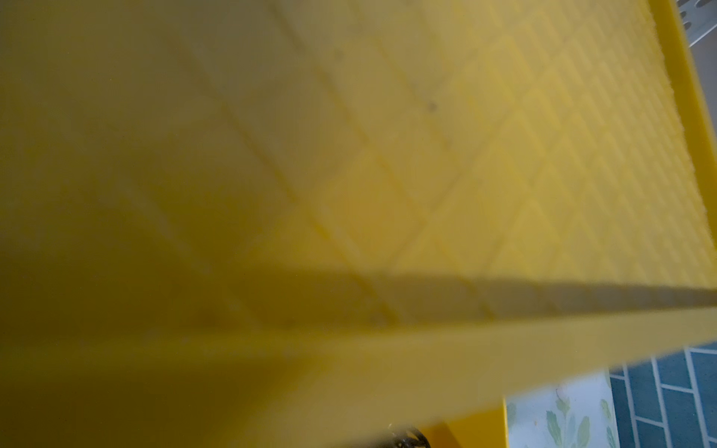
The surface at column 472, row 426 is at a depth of 144 millimetres.
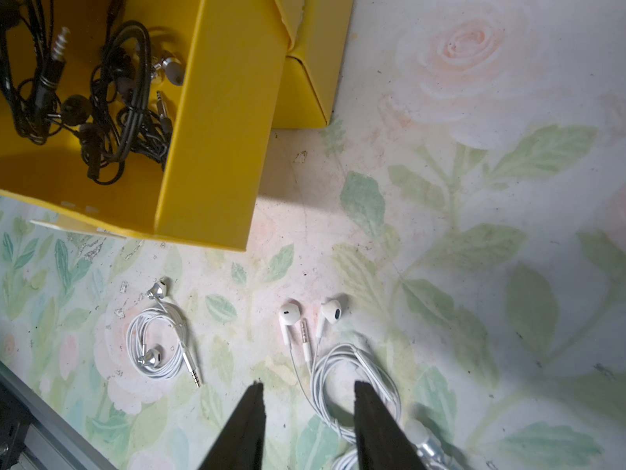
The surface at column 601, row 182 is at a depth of 165 millimetres.
